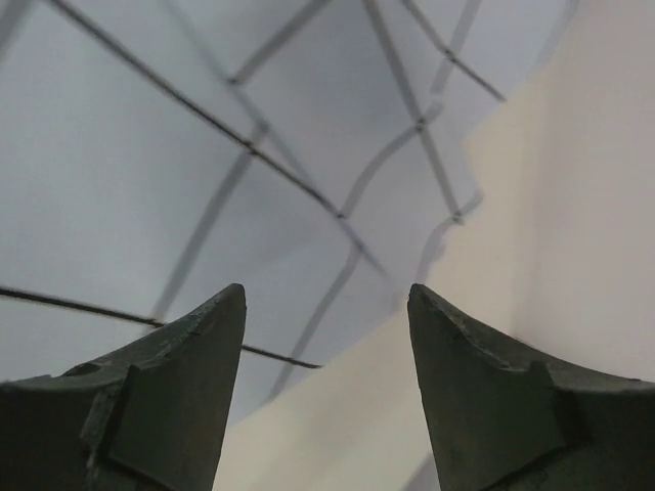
What's the camera's distance to the spot at <64, 97>?
11.6 cm
Which lies at a shorter distance from the camera: the spot at <594, 310> or the spot at <311, 411>?
The spot at <311, 411>
What depth would a depth sensor at the camera report for the spot at <139, 154>?
13.7 cm
For my depth test, please say which of the spot at <484, 61> and the spot at <89, 349> is the farther object.
The spot at <484, 61>
how far the spot at <594, 310> from the spot at <311, 411>
38.7 cm
camera to the spot at <618, 373> distance pls
51.6 cm
